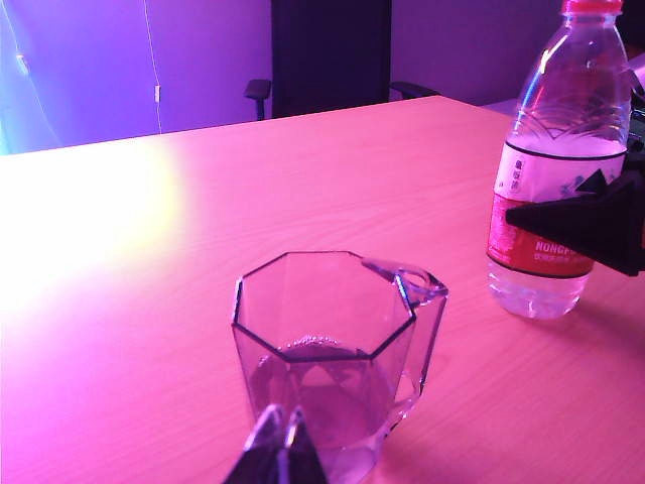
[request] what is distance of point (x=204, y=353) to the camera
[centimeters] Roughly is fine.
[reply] 31 cm
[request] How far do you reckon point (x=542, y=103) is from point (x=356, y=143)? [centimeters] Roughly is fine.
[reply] 43 cm
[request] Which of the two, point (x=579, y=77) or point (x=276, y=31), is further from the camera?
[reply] Point (x=276, y=31)
